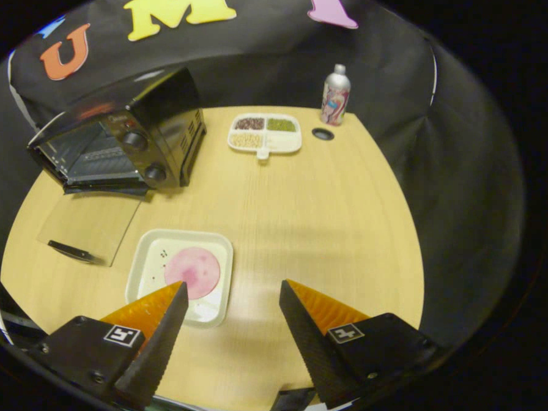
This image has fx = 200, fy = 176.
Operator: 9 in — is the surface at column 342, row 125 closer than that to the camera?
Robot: No.
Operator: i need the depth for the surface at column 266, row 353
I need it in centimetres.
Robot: Around 18.8 cm.
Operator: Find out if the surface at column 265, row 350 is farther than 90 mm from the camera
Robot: Yes.
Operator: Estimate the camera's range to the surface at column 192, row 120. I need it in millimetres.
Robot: The camera is 331 mm from the surface at column 192, row 120.
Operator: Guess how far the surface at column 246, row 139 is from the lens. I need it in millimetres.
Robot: Its depth is about 391 mm.
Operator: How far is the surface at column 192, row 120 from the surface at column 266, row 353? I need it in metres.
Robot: Straight line: 0.462 m.
